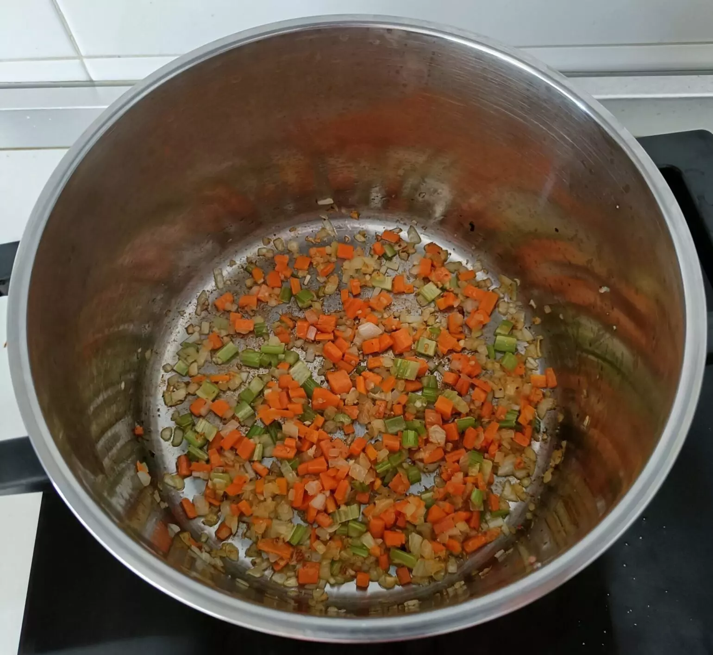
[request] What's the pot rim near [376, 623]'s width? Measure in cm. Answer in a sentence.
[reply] The estimated width of the pot rim near [376, 623] is 21.4 cm.
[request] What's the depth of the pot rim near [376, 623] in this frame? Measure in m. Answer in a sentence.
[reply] The distance from the camera to the pot rim near [376, 623] is 0.264 m.
